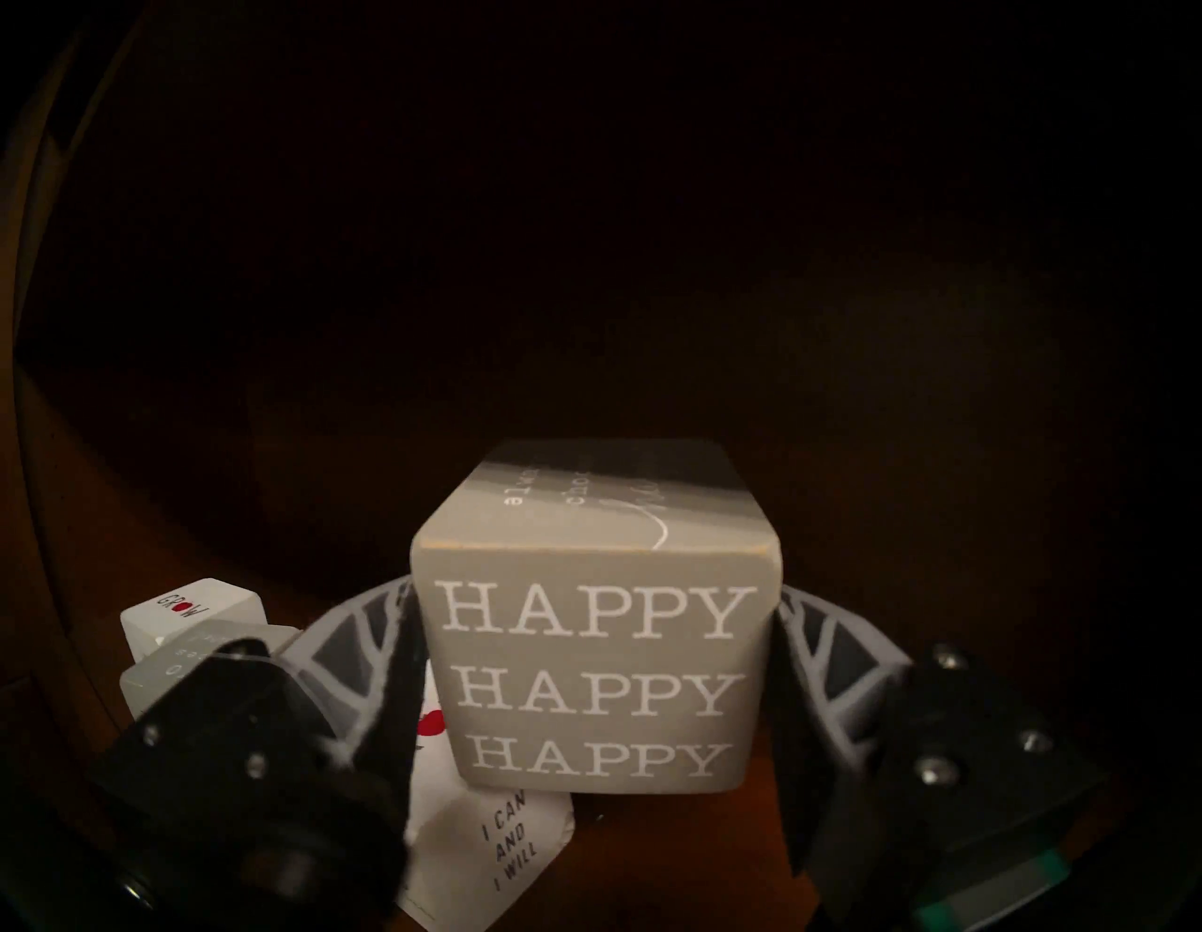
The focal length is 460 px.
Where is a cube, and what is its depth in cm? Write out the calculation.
Pixel: (598, 580)
Edges: (423, 616), (772, 616)
Apparent size = 772 - 423 = 349 px
Physical size ~ 7.2 cm
Depth = focal length * physical size / apparent size = 460 * 7.2 / 349 = 9.5 cm
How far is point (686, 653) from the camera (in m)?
0.093
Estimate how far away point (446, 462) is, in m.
0.400
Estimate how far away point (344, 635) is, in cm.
7.5
